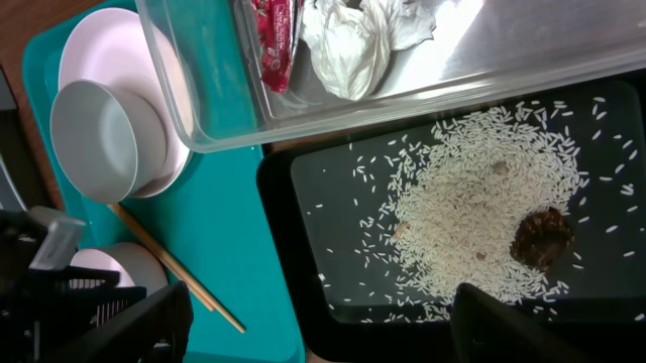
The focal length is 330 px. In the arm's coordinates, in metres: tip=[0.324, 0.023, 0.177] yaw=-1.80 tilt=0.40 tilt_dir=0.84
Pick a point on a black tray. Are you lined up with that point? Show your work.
Black tray: pixel (604, 301)
Where the gripper would land: (400, 173)
Error right in the image ~ 0.146 m
Error up in the image ~ -0.081 m
Image right, in the arm's axes = (cos(yaw), sin(yaw)) = (cos(-1.80), sin(-1.80)) = (-0.227, -0.974)
Image up, in the arm's axes = (-sin(yaw), cos(yaw)) = (0.974, -0.227)
Move = error right * image right + error up * image up = 0.146 * (-0.227, -0.974) + (-0.081) * (0.974, -0.227) = (-0.112, -0.124) m
New position = tip + move = (0.324, 0.023) + (-0.112, -0.124) = (0.212, -0.101) m
Length of the move = sqrt((-0.112)**2 + (-0.124)**2) = 0.167 m
Lined up (within 0.02 m)? 0.167 >= 0.02, so no
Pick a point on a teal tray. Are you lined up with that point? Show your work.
Teal tray: pixel (203, 217)
Where the gripper would land: (400, 173)
Error right in the image ~ -0.202 m
Error up in the image ~ -0.064 m
Image right, in the arm's axes = (cos(yaw), sin(yaw)) = (cos(-1.80), sin(-1.80)) = (-0.227, -0.974)
Image up, in the arm's axes = (-sin(yaw), cos(yaw)) = (0.974, -0.227)
Move = error right * image right + error up * image up = -0.202 * (-0.227, -0.974) + (-0.064) * (0.974, -0.227) = (-0.016, 0.211) m
New position = tip + move = (0.324, 0.023) + (-0.016, 0.211) = (0.308, 0.234) m
Length of the move = sqrt((-0.016)**2 + 0.211**2) = 0.212 m
Lined up (within 0.02 m)? 0.212 >= 0.02, so no
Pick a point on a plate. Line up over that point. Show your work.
Plate: pixel (106, 58)
Where the gripper would land: (400, 173)
Error right in the image ~ -0.309 m
Error up in the image ~ 0.098 m
Image right, in the arm's axes = (cos(yaw), sin(yaw)) = (cos(-1.80), sin(-1.80)) = (-0.227, -0.974)
Image up, in the arm's axes = (-sin(yaw), cos(yaw)) = (0.974, -0.227)
Move = error right * image right + error up * image up = -0.309 * (-0.227, -0.974) + 0.098 * (0.974, -0.227) = (0.166, 0.279) m
New position = tip + move = (0.324, 0.023) + (0.166, 0.279) = (0.490, 0.302) m
Length of the move = sqrt(0.166**2 + 0.279**2) = 0.325 m
Lined up already (within 0.02 m)? 0.325 >= 0.02, so no
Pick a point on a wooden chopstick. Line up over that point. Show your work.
Wooden chopstick: pixel (200, 292)
Where the gripper would land: (400, 173)
Error right in the image ~ -0.210 m
Error up in the image ~ -0.155 m
Image right, in the arm's axes = (cos(yaw), sin(yaw)) = (cos(-1.80), sin(-1.80)) = (-0.227, -0.974)
Image up, in the arm's axes = (-sin(yaw), cos(yaw)) = (0.974, -0.227)
Move = error right * image right + error up * image up = -0.210 * (-0.227, -0.974) + (-0.155) * (0.974, -0.227) = (-0.103, 0.240) m
New position = tip + move = (0.324, 0.023) + (-0.103, 0.240) = (0.221, 0.263) m
Length of the move = sqrt((-0.103)**2 + 0.240**2) = 0.261 m
Lined up already (within 0.02 m)? 0.261 >= 0.02, so no
